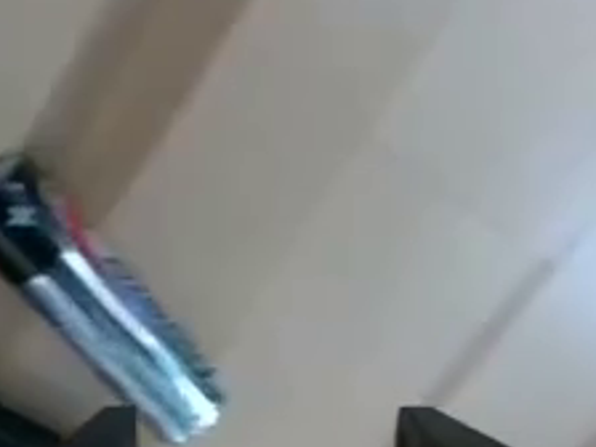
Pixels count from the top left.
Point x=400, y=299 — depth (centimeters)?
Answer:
Roughly 15.7 centimeters
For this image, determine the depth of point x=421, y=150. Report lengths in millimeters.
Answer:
Roughly 147 millimeters
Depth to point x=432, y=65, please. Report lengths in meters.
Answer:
Roughly 0.143 meters
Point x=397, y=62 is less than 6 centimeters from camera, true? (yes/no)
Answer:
No
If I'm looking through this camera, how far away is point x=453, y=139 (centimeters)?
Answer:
Roughly 14.9 centimeters
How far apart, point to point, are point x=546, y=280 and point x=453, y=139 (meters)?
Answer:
Roughly 0.035 meters
